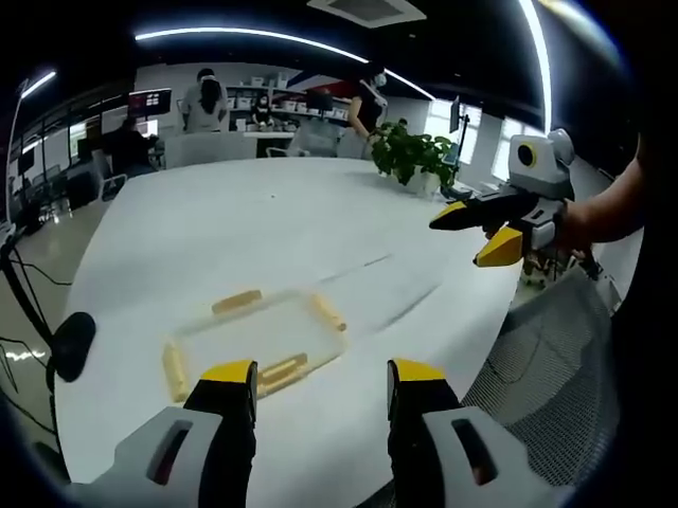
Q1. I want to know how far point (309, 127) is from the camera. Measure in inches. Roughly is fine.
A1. approx. 100in

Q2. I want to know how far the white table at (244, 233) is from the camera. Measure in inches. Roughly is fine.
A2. approx. 16in

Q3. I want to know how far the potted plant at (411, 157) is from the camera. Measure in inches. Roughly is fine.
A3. approx. 30in

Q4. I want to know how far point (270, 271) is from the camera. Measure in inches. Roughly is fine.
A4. approx. 13in

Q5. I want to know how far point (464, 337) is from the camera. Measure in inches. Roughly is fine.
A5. approx. 10in

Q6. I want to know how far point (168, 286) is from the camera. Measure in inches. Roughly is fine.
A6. approx. 10in

